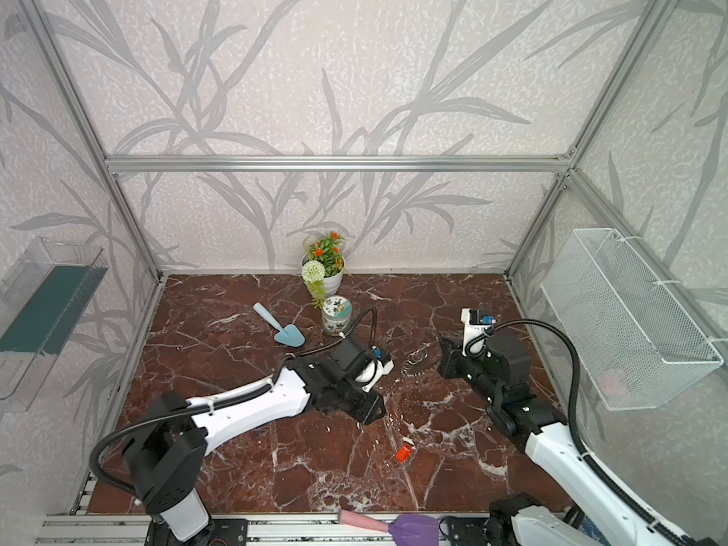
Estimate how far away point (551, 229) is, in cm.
108.9
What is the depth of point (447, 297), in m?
1.183
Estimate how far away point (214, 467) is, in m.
0.844
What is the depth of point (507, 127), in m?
0.930
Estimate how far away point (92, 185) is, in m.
0.953
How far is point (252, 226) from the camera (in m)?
1.148
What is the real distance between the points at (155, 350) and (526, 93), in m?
1.143
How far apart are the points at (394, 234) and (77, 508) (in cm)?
108.2
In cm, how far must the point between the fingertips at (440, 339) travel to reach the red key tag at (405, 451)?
27.6
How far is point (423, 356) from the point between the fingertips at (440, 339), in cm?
5.4
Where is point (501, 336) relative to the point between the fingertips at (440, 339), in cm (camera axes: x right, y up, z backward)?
4.4, 2.1, 18.1
